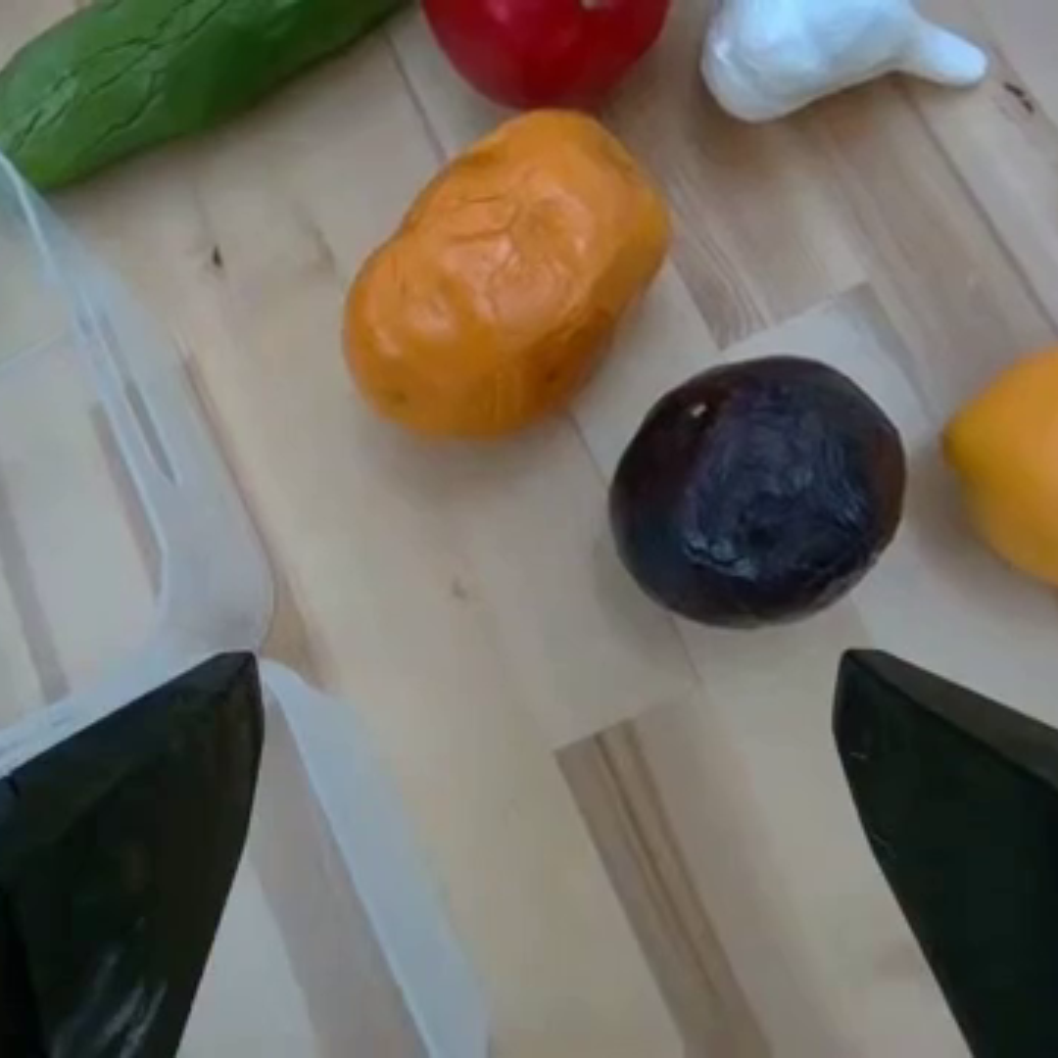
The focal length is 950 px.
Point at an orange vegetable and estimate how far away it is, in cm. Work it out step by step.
Pixel: (504, 271)
Endpoints: (394, 419), (622, 143)
Apparent size = √((622 - 394)² + (419 - 143)²) = 358 px
Physical size ≈ 8.8 cm
Distance = focal length × physical size / apparent size = 950 × 8.8 / 358 = 23.4 cm
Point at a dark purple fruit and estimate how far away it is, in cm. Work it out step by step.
Pixel: (759, 483)
Endpoints: (609, 492), (903, 492)
Apparent size = 903 - 609 = 294 px
Physical size ≈ 6.4 cm
Distance = focal length × physical size / apparent size = 950 × 6.4 / 294 = 20.7 cm
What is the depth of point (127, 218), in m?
0.30
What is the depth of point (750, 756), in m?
0.25
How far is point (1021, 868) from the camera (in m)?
0.08
